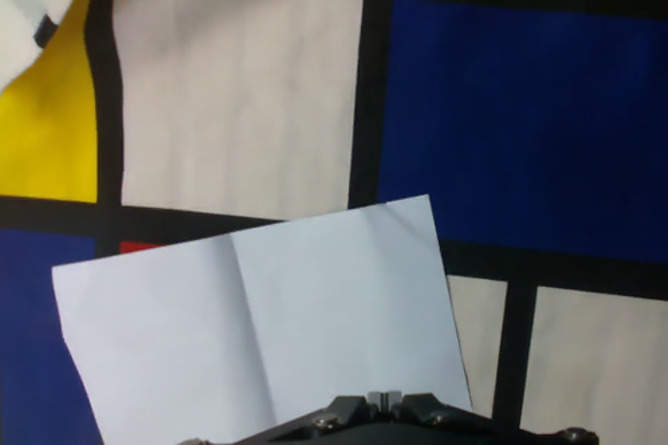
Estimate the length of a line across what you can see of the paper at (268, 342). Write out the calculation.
Real span ≈ 29.0 cm
Edges: (82, 378), (450, 307)
Span in the image = √((450 − 82)² + (378 − 307)²) = 375 px
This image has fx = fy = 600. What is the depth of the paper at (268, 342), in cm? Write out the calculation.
Depth = focal length × real span ÷ span in the image = 600 × 29.0 ÷ 375 = 46.4 cm
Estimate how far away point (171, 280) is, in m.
0.450
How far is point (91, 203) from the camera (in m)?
0.444
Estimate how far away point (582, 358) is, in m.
0.432
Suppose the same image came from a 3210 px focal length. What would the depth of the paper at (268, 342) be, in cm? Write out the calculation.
Depth = focal length × real span ÷ span in the image = 3210 × 29.0 ÷ 375 = 248.2 cm
